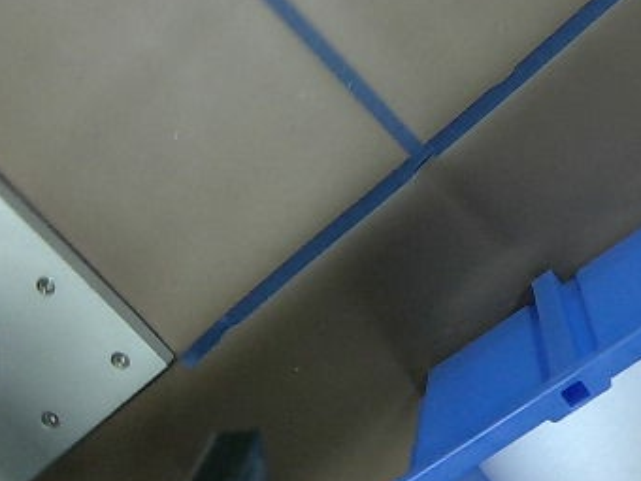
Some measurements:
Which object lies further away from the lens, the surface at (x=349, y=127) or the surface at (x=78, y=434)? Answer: the surface at (x=78, y=434)
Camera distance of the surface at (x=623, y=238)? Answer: 46.7cm
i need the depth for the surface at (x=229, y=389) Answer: 53.5cm
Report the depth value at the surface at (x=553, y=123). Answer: 45.7cm
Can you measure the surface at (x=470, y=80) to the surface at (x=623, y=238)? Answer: 12.2cm
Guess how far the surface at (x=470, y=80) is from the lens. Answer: 45.9cm
